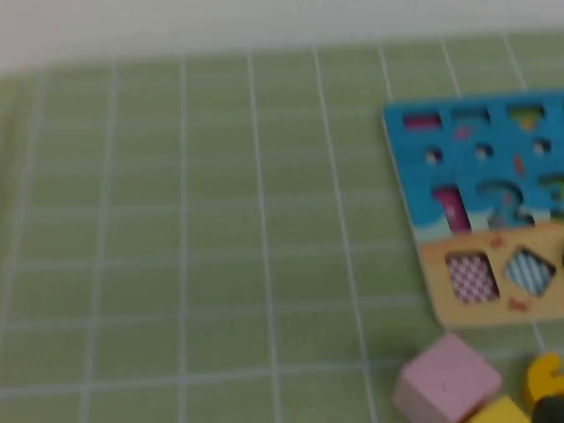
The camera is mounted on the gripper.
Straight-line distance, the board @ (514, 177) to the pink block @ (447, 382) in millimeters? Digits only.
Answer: 199
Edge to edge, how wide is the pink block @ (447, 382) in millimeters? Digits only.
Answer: 49
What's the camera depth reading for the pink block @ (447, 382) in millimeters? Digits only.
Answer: 375
